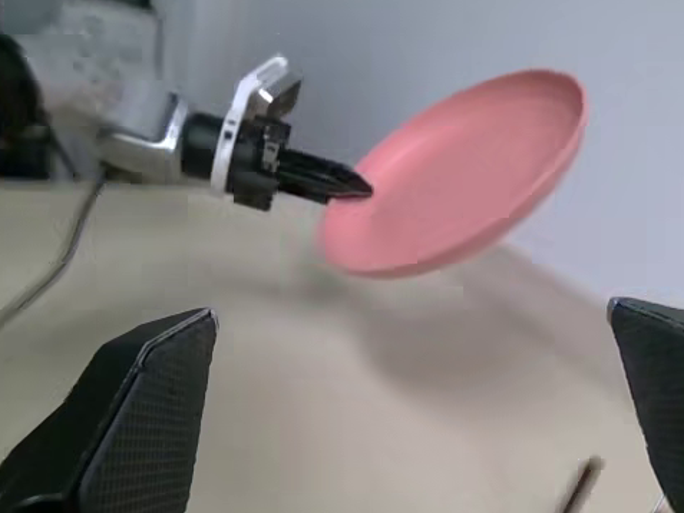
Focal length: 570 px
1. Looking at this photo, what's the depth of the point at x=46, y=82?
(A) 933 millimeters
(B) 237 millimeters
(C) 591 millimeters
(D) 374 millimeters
(D)
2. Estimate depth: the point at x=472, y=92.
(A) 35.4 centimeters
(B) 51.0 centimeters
(B)
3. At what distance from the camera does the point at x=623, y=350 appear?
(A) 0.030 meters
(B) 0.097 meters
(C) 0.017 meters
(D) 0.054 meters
(B)
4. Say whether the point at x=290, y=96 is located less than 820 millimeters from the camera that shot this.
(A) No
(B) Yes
(B)
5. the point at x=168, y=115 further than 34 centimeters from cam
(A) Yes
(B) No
(A)
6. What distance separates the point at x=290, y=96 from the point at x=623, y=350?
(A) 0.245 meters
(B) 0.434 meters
(B)
